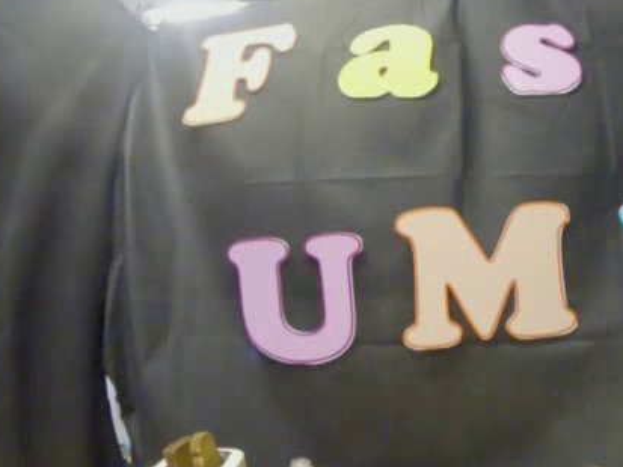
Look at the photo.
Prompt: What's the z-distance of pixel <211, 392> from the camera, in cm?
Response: About 107.5 cm

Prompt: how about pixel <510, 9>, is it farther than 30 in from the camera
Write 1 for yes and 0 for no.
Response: 1

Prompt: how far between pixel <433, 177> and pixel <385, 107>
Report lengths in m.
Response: About 0.235 m

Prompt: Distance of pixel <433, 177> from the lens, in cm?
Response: About 104.8 cm

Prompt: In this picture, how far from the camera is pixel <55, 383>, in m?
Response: About 1.011 m

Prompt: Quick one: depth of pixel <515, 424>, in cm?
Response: About 86.6 cm

